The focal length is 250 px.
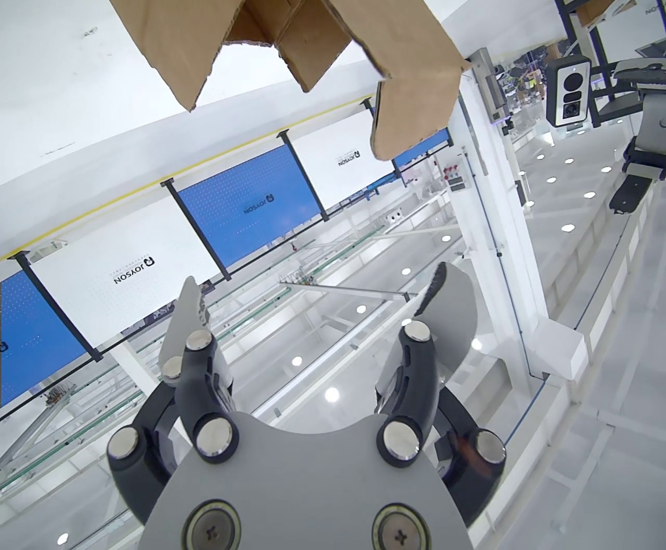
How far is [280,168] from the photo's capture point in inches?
77.99

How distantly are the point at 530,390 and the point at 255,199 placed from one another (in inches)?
160.65

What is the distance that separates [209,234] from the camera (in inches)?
71.29

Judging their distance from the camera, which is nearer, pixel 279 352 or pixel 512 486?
pixel 512 486

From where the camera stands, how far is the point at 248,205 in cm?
189.2

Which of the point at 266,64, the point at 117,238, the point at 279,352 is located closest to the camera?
the point at 266,64

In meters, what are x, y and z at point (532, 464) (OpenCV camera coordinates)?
(2.160, 2.011, 2.288)

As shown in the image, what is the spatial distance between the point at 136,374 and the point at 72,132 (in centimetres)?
302.5

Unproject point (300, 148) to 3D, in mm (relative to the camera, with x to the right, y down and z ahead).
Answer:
(-177, -973, 2049)

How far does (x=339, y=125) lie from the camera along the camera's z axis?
216.9 centimetres

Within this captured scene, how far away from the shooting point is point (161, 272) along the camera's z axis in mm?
1701

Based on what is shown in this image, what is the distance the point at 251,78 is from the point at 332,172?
190.5 centimetres

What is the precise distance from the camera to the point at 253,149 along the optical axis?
6.494 feet

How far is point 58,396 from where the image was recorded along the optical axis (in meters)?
2.886

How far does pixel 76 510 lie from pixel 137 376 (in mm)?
2466

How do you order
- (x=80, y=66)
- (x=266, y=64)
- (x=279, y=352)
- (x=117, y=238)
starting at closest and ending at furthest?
(x=80, y=66) < (x=266, y=64) < (x=117, y=238) < (x=279, y=352)

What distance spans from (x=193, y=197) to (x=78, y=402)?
11.203 ft

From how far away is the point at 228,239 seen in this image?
6.064 ft

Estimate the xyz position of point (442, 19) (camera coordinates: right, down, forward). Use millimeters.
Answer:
(220, -447, 411)

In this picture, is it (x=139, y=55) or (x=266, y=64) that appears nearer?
(x=139, y=55)

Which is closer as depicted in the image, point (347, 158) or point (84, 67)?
point (84, 67)

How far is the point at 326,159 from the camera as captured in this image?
2.120 meters

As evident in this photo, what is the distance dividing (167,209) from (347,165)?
1.462 meters
